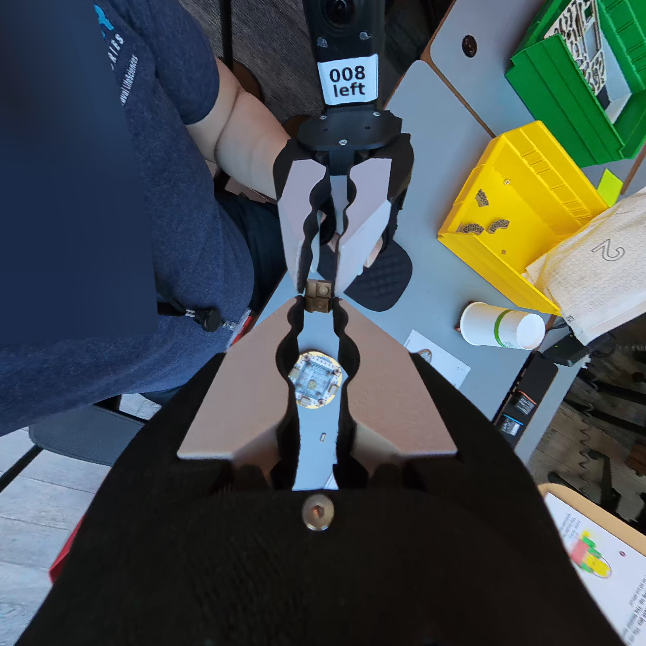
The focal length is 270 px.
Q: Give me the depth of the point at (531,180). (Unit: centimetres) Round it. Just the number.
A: 52
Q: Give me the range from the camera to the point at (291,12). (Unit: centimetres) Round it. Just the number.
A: 101
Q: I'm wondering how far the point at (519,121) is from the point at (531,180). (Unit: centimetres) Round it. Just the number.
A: 14
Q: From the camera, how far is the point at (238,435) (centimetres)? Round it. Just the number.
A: 7
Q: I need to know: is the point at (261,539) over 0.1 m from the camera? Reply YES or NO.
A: NO
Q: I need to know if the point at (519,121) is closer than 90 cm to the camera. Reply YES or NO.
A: YES
